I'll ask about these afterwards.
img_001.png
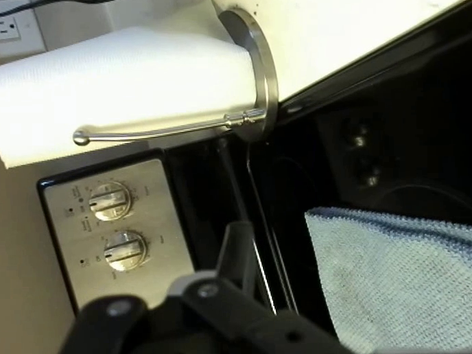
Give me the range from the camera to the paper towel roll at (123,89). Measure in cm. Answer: 57.1
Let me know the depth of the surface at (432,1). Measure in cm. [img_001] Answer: 35.6
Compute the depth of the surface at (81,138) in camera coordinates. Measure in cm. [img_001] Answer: 55.7
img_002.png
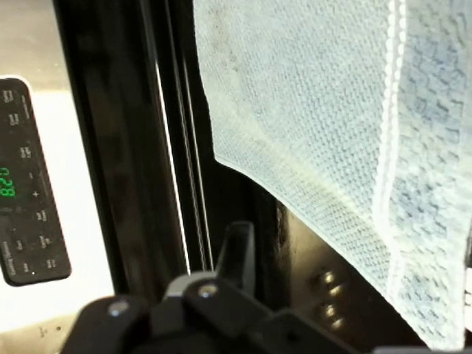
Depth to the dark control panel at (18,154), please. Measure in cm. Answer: 60.6
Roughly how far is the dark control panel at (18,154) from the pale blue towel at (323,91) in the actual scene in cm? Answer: 43.0
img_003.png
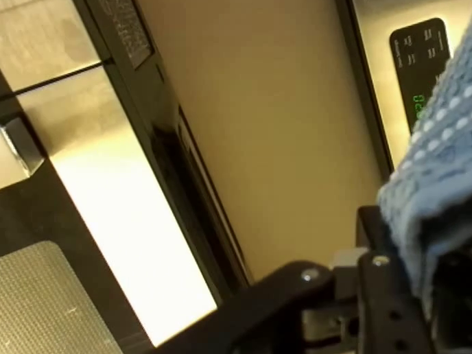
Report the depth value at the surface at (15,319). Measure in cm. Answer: 40.2
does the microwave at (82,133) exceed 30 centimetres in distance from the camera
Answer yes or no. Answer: yes
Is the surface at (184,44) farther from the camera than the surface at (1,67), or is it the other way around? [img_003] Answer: surface at (184,44)
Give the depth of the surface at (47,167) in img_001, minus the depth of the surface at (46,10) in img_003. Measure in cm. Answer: 39.8
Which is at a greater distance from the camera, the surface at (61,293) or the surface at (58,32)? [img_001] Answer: surface at (58,32)
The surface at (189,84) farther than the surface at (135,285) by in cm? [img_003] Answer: 33.8
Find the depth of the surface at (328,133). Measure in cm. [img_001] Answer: 53.7
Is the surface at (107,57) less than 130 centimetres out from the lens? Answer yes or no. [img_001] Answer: yes
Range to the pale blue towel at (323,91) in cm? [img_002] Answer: 29.4
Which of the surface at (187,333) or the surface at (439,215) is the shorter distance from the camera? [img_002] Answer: surface at (187,333)
